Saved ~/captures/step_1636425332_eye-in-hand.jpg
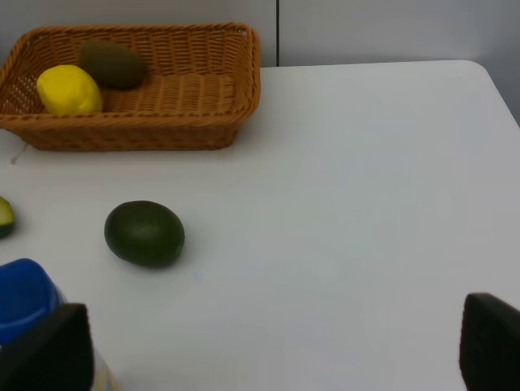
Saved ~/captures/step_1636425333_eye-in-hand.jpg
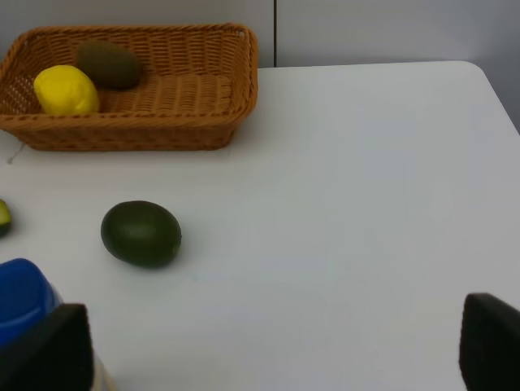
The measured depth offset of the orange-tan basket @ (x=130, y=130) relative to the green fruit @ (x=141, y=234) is 9.7 cm.
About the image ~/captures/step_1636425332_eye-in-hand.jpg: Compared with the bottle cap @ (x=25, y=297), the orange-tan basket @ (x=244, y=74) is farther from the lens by 35.3 cm.
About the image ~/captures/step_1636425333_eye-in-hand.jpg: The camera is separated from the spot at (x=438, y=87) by 64.8 cm.
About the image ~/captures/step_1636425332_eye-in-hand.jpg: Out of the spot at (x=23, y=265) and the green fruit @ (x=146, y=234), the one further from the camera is the green fruit @ (x=146, y=234).
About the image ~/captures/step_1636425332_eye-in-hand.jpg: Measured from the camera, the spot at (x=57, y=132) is 52.4 cm away.
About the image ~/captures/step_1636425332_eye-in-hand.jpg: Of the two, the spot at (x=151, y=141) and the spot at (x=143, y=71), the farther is the spot at (x=143, y=71).
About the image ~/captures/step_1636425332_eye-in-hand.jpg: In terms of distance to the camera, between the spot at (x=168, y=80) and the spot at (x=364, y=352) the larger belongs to the spot at (x=168, y=80).
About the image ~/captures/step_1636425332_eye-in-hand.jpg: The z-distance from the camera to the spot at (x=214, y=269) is 45.8 cm.
